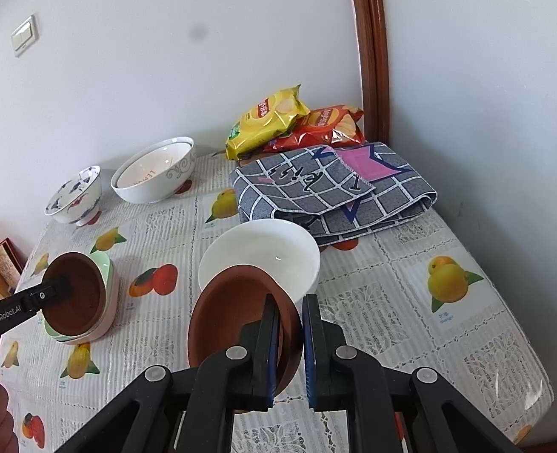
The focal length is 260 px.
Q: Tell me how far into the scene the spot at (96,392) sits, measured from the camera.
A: Its depth is about 216 millimetres.
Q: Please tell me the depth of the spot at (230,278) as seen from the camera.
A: Approximately 123 millimetres.
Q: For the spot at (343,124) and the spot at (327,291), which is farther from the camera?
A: The spot at (343,124) is the farther one.
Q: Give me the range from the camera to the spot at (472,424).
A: Depth: 38 millimetres.
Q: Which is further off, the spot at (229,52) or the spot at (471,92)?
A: The spot at (229,52) is the farther one.
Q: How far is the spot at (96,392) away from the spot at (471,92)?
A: 687 millimetres
